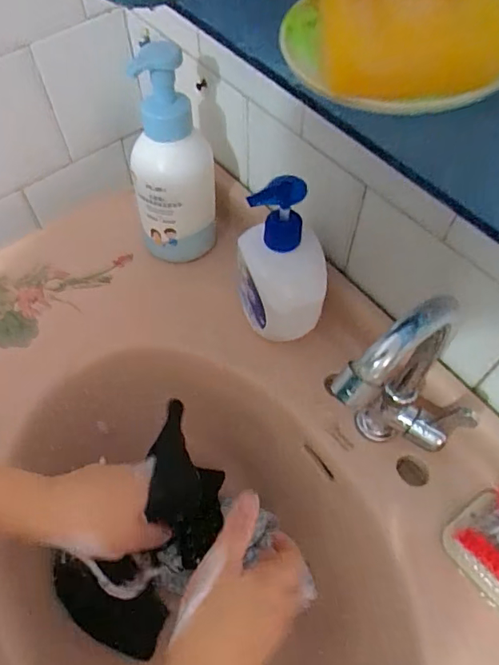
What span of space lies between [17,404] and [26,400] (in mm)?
10

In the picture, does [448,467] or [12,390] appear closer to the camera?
[448,467]

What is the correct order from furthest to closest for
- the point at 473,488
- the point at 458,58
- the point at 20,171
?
the point at 20,171, the point at 473,488, the point at 458,58

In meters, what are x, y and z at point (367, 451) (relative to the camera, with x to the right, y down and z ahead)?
(0.101, 0.105, 0.429)

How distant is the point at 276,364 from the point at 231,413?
0.066 metres

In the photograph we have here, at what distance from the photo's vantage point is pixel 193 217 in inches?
19.63

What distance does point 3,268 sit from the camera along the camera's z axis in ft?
1.741

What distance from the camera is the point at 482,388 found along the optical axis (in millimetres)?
410

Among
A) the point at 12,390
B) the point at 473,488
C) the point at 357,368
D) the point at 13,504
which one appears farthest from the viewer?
the point at 12,390

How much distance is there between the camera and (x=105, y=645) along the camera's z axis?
0.393m

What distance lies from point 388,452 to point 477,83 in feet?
1.013

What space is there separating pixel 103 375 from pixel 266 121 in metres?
0.286

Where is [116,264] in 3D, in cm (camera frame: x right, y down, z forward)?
(-15.2, -7.5, 54.2)

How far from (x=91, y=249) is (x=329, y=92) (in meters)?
0.404

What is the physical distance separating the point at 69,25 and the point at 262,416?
464mm

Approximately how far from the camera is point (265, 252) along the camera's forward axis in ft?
1.445

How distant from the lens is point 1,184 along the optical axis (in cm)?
58.9

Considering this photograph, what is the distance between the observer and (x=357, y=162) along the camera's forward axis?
0.394 m

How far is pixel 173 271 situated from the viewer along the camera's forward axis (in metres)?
0.540

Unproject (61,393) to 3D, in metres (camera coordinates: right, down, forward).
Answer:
(-0.193, 0.064, 0.474)

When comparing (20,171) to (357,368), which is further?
(20,171)

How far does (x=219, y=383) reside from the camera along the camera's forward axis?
47.6 cm
